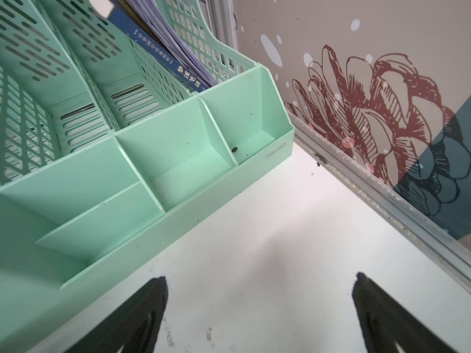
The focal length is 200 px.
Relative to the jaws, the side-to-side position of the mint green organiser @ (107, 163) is 13.4 centimetres to the left.
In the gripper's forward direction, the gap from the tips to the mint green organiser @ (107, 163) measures 9.6 centimetres.
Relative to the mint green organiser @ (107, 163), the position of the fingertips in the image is lower.
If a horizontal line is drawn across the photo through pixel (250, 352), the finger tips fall above it.
